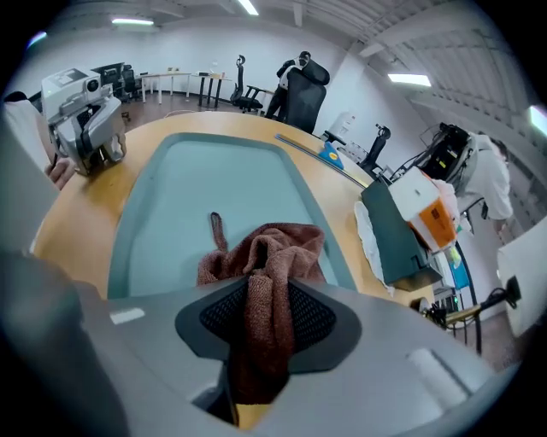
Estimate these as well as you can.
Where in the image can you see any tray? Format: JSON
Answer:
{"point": [214, 183]}
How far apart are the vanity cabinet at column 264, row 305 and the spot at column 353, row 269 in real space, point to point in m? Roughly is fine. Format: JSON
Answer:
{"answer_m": null}
